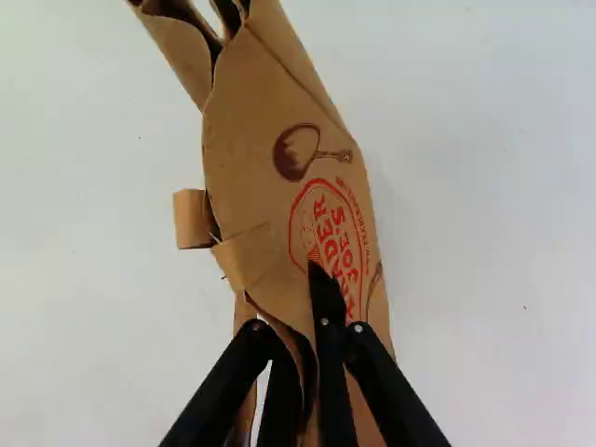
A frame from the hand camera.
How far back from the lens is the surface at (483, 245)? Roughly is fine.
Estimated at 16 inches.
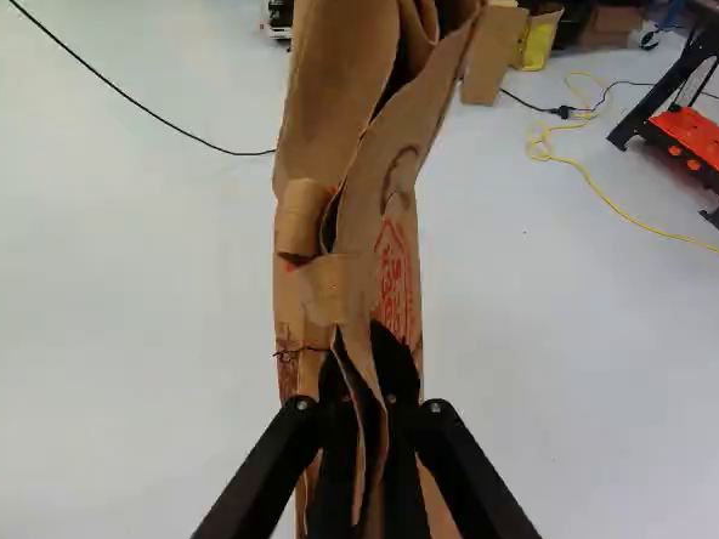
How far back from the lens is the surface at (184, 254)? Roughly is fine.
Estimated at 46 inches.
